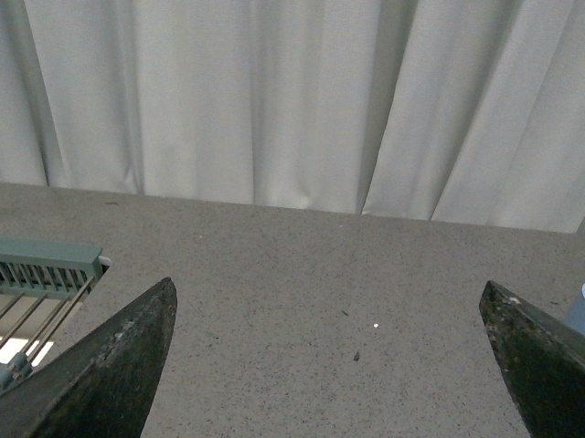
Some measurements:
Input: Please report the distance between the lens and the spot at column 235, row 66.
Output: 54.2 centimetres
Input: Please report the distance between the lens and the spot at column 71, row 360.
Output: 6.7 centimetres
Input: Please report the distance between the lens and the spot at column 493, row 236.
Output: 62.8 centimetres
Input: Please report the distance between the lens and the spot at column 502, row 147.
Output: 56.6 centimetres
